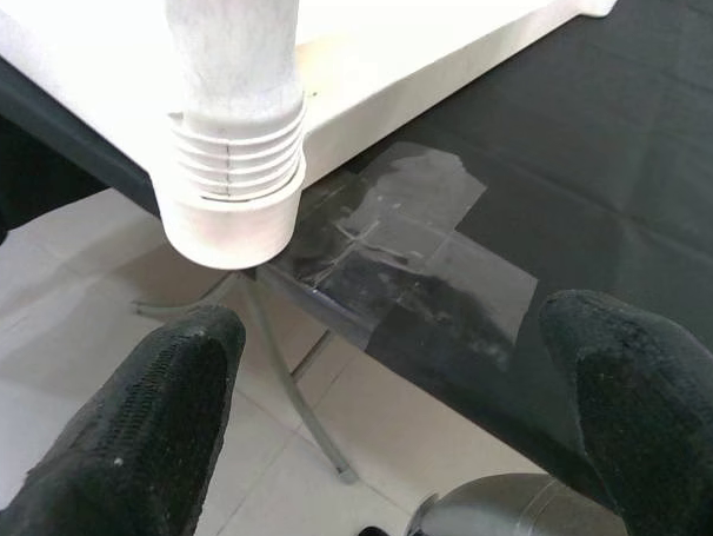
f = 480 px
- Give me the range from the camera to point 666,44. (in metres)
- Maybe 0.494 metres.
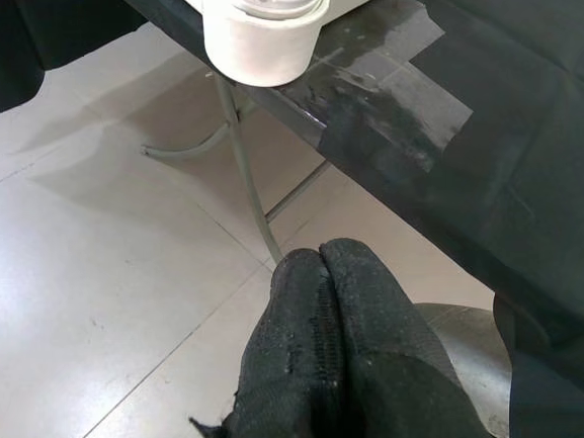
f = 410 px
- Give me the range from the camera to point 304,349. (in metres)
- Maybe 0.063 metres.
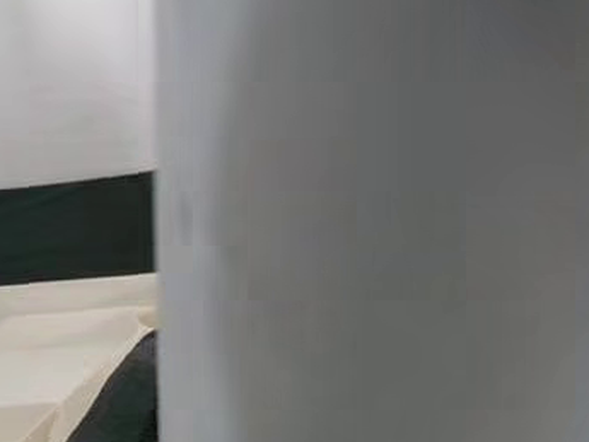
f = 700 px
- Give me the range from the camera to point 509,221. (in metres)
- Maybe 0.045 metres.
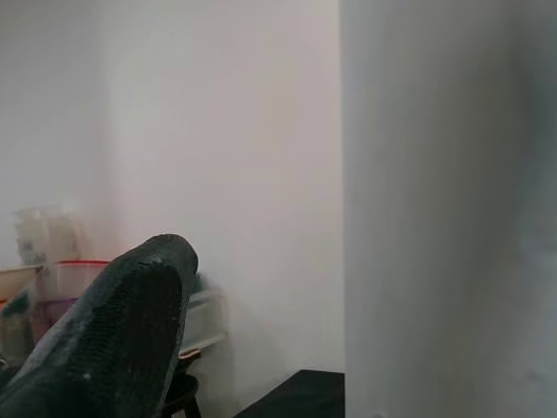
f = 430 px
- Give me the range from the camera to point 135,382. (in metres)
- Maybe 0.065 metres.
